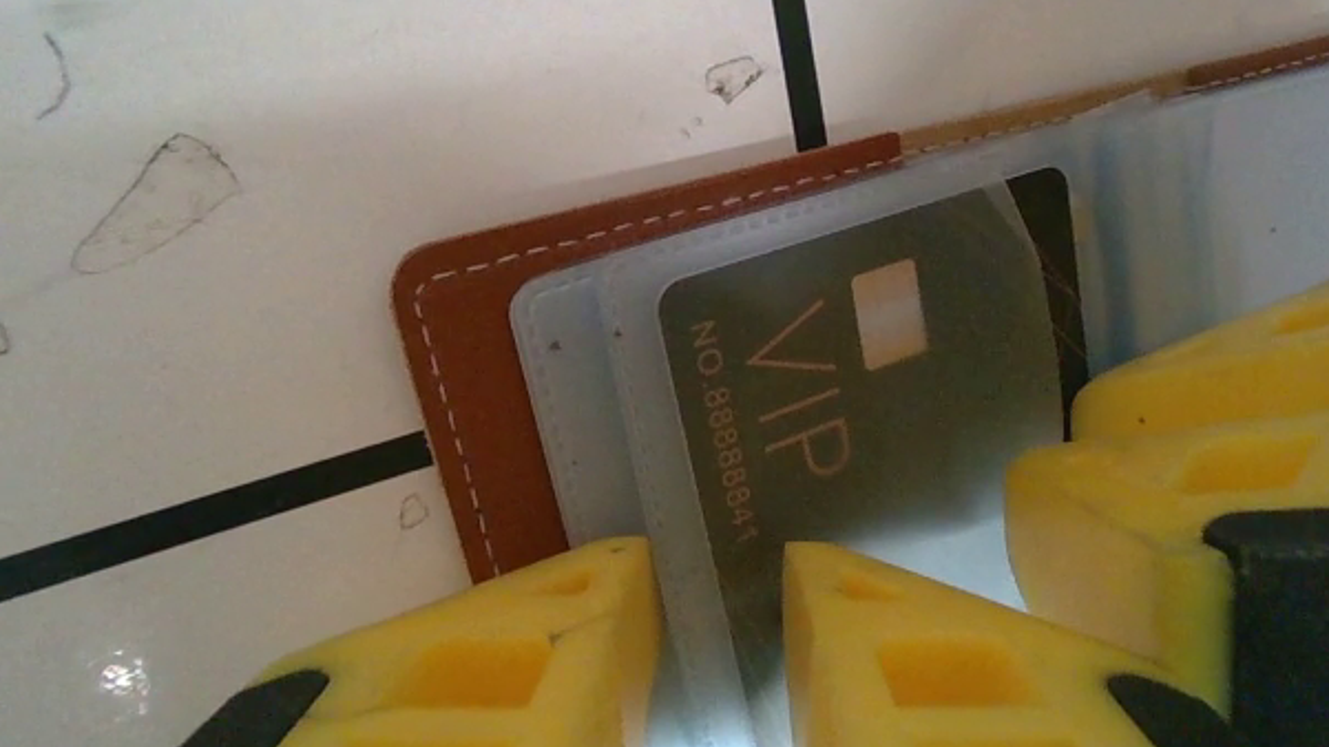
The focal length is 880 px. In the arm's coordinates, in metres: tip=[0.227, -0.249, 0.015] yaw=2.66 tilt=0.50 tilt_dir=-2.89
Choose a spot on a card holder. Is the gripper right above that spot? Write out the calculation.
Card holder: pixel (467, 394)
Spot straight below the gripper: (714, 582)
Offset right in the picture ≈ -0.024 m
Offset up in the picture ≈ 0.022 m
Picture right, in the arm's axes = (cos(yaw), sin(yaw)) = (cos(2.66), sin(2.66)) = (-0.886, 0.463)
Picture up, in the arm's axes = (-sin(yaw), cos(yaw)) = (-0.463, -0.886)
Move = offset right · picture right + offset up · picture up = -0.024 · (-0.886, 0.463) + 0.022 · (-0.463, -0.886) = (0.011, -0.031) m
Target = tip + move = (0.227, -0.249) + (0.011, -0.031) = (0.238, -0.280) m
Length of the move = √(0.011² + (-0.031)²) = 0.033 m
Lined up (within 0.02 m)? 0.033 ≥ 0.02, so no
